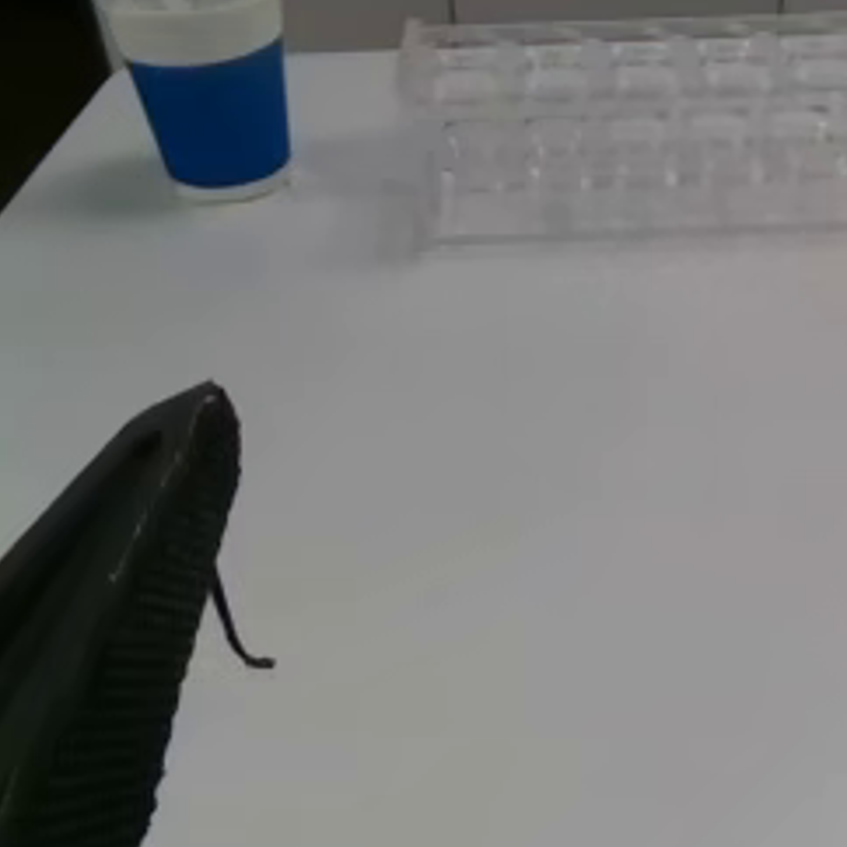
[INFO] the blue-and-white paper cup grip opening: 6.8 cm
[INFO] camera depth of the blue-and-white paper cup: 47.9 cm
